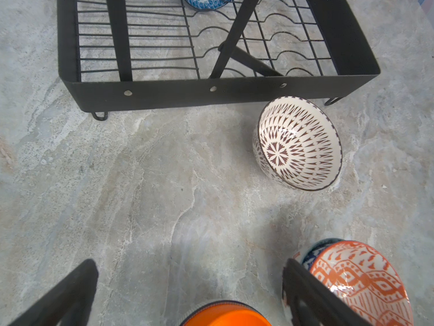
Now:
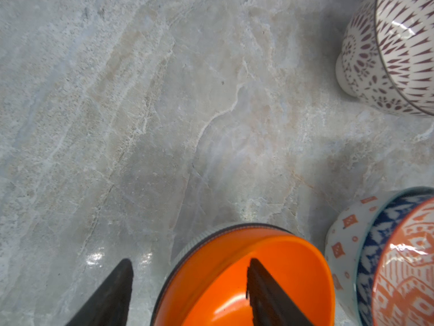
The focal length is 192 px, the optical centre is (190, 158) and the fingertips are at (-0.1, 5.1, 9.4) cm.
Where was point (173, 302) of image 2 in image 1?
out of view
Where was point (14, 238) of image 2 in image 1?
out of view
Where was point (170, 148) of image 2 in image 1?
[151, 249]
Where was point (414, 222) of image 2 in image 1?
[337, 261]
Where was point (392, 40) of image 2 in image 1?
[287, 134]
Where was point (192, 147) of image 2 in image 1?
[168, 243]
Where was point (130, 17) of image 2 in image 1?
[112, 163]
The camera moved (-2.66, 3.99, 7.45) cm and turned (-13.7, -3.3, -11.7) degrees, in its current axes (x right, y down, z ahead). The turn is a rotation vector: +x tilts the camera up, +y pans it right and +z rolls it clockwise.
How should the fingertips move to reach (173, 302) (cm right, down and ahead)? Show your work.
Match in image 1: out of view, so can't triangulate
Depth by eye ≈ 8.9 cm
Right of the camera ≈ -0.8 cm
Down from the camera ≈ 6.2 cm
Offset = (right, down, depth) - fingertips = (-0.8, 6.2, 8.9) - (-0.1, 5.1, 9.4) = (-0.7, 1.1, -0.5) cm
Would the fingertips close on that exact spot? yes
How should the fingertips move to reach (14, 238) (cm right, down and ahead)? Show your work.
Match in image 1: out of view, so can't triangulate
Depth by eye ≈ 14.0 cm
Right of the camera ≈ -12.9 cm
Down from the camera ≈ 5.5 cm
Offset = (right, down, depth) - fingertips = (-12.9, 5.5, 14.0) - (-0.1, 5.1, 9.4) = (-12.8, 0.4, 4.6) cm
Would the fingertips close on that exact spot? no
